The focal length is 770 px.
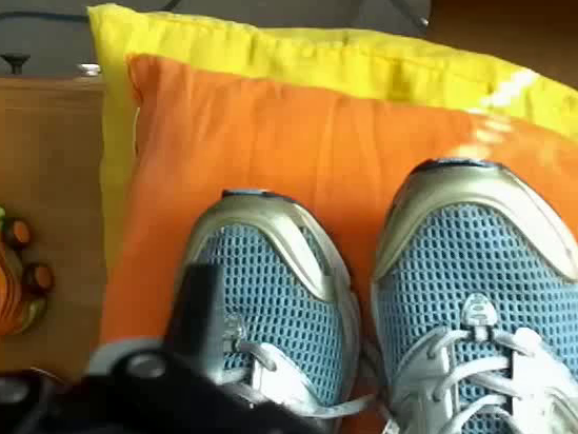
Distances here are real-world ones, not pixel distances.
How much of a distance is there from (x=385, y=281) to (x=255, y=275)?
6.1 centimetres

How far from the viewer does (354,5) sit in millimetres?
1410

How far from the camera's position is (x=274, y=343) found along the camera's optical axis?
1.170ft

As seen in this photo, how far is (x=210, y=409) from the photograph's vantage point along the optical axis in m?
0.102

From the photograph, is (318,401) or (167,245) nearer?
(318,401)

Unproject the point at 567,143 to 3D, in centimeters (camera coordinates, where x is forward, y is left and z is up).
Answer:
(41.7, -15.0, 3.9)

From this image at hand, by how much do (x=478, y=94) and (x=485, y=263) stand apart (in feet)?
0.540

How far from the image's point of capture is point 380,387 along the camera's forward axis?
1.266 feet

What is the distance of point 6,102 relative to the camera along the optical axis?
651 mm

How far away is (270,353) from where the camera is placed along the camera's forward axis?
35.3cm

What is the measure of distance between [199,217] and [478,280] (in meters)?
0.139

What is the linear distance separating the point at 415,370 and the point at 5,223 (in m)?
0.444

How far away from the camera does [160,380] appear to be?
0.367 feet

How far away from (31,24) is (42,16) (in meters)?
0.032

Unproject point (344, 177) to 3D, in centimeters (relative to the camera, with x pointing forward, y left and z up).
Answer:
(40.7, -2.9, 2.1)

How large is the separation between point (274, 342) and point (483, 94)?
21.2 cm

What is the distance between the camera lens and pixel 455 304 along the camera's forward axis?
1.090 feet

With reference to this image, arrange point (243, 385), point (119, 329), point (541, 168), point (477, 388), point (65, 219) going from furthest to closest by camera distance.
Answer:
point (65, 219)
point (119, 329)
point (541, 168)
point (243, 385)
point (477, 388)

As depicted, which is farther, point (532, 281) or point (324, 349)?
point (324, 349)

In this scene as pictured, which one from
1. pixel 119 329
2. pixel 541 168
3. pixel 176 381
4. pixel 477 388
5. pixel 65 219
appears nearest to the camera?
pixel 176 381

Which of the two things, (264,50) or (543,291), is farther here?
(264,50)

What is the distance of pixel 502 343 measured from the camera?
1.076 feet

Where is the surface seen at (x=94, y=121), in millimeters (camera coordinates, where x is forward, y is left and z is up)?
(637, 161, 79)
